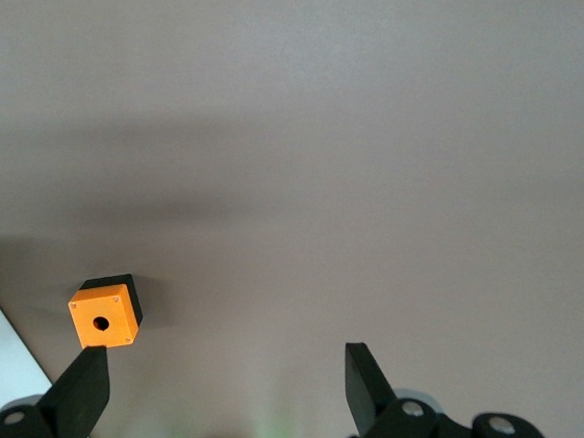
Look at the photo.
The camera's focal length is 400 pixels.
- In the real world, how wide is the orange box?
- 9 cm
